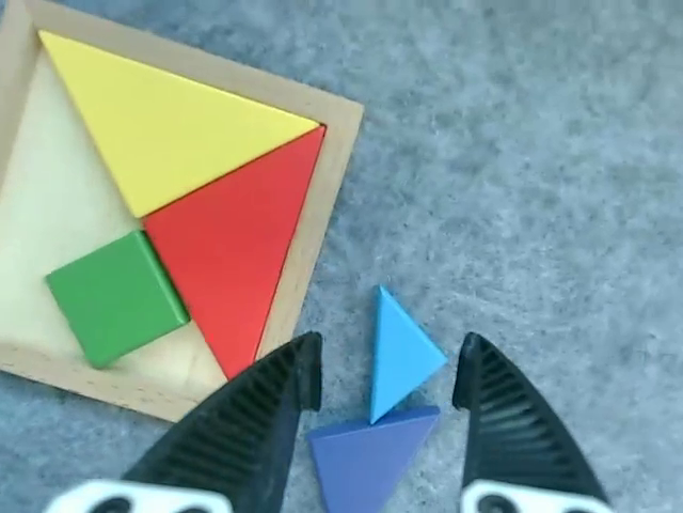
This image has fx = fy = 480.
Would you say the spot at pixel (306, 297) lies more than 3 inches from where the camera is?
yes
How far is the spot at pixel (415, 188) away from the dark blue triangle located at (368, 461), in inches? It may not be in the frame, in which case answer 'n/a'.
roughly 3.9 inches
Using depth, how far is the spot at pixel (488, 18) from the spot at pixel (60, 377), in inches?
roughly 7.7 inches
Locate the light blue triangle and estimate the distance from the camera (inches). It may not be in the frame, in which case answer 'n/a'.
(403, 351), 6.6 inches
